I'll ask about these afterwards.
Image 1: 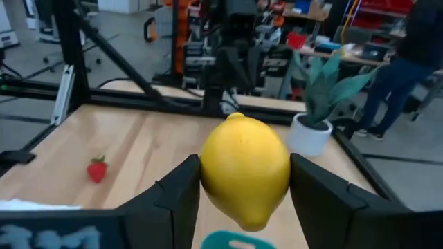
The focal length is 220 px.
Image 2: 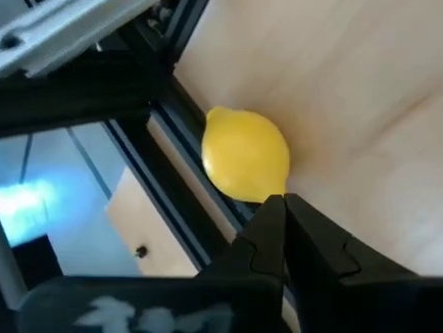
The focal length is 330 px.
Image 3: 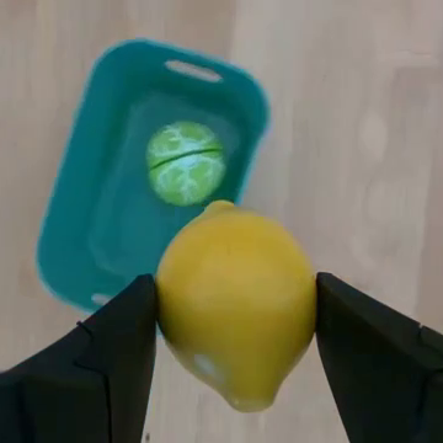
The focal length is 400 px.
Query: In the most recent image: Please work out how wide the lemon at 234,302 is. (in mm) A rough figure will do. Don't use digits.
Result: Forty-two millimetres
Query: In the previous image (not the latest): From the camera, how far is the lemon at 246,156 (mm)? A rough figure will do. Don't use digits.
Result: One hundred sixty-five millimetres
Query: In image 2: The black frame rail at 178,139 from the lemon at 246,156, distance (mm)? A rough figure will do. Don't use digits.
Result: Sixty-eight millimetres
